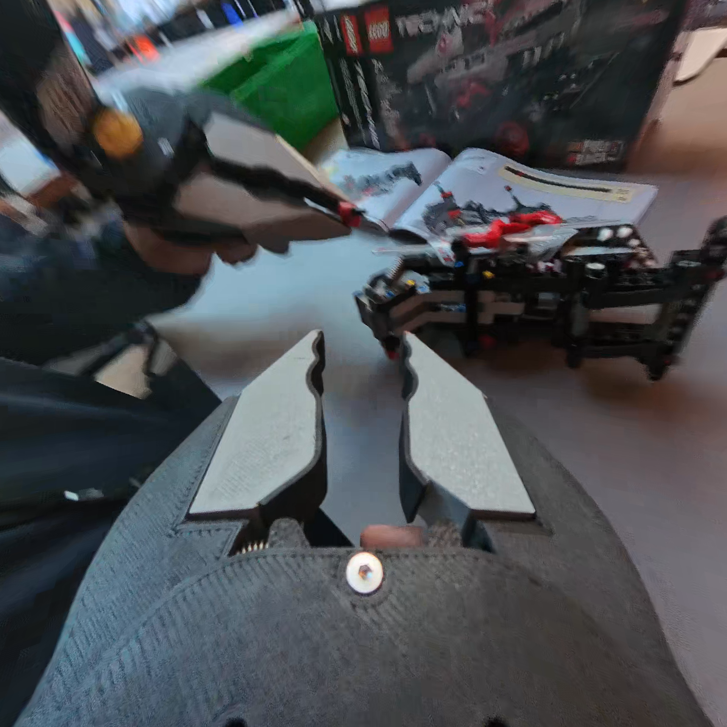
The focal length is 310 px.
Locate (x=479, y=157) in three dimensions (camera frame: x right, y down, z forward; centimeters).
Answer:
(11.9, -21.1, 31.3)

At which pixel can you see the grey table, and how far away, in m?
(590,452), 0.169 m

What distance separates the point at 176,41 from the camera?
286.4 centimetres

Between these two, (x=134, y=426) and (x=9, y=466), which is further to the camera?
(x=134, y=426)

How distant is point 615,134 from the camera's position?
0.829 feet

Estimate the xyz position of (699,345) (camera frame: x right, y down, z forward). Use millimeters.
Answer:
(199, -10, 181)

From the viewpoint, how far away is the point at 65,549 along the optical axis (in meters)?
0.174

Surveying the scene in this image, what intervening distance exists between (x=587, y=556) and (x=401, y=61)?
424 mm

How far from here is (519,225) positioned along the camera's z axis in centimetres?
17.9

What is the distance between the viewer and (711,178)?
24.1 centimetres

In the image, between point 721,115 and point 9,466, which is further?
point 721,115

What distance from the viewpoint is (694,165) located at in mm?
252

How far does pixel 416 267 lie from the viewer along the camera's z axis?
207 millimetres

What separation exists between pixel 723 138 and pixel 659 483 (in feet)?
1.029

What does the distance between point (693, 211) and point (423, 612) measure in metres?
0.339

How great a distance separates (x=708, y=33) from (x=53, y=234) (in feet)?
2.434

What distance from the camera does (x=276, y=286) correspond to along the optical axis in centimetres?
33.4

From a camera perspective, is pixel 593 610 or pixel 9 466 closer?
pixel 593 610
